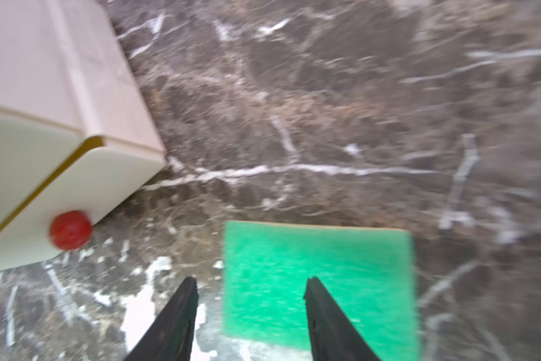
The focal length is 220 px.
### What is the distance that the fingertips are from the red knob at <70, 230>, in m? Reply in plain English.
The straight-line distance between the gripper tips and the red knob at <70, 230> is 0.174 m.

### How far does the TCP still need to travel forward to reach the level of the green sponge at <361, 260>, in m? Reply in plain English.
The remaining forward travel before the fingers are even with the green sponge at <361, 260> is 0.041 m.

### In which direction and by how much should the end effector translate sideways to align with the green sponge at <361, 260>, in m? Reply in plain English.
The side-to-side move that centers the gripper on the green sponge at <361, 260> is 0.072 m right.

